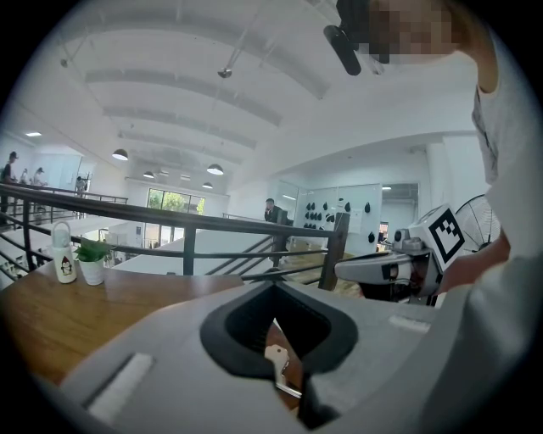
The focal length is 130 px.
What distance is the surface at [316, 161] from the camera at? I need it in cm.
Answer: ~207.3 centimeters
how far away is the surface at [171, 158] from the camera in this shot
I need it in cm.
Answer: ~416.8 centimeters
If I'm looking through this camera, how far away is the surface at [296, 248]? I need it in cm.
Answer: ~399.9 centimeters
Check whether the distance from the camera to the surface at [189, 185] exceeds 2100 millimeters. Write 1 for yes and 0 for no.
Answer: 1
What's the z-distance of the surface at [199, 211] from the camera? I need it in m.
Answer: ~5.505 meters
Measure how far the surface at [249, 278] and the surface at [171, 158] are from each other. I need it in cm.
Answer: ~591.4 centimeters
